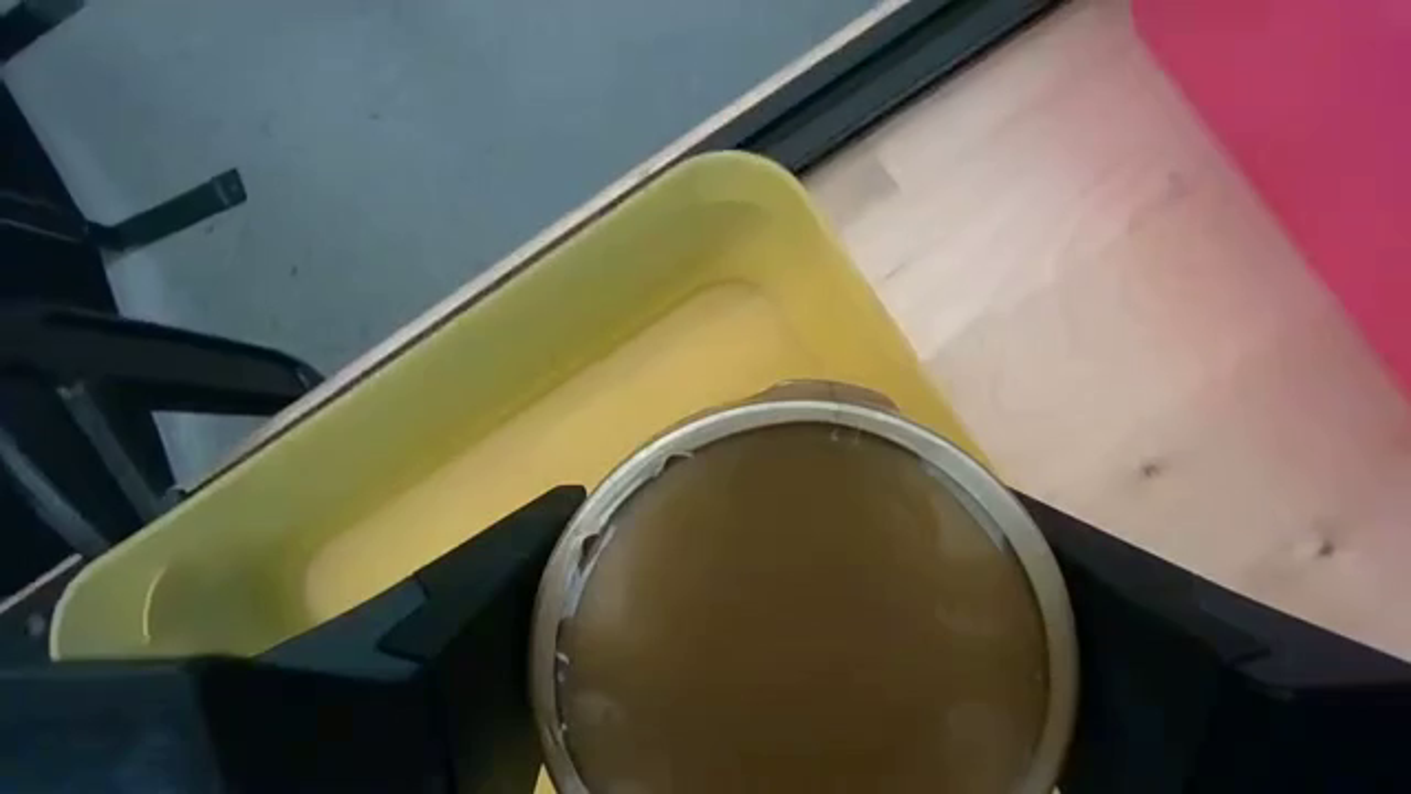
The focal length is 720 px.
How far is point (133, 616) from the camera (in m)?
0.161
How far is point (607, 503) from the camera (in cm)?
8.0
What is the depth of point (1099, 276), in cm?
19.8
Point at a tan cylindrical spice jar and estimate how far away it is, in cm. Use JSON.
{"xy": [805, 596], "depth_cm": 7.7}
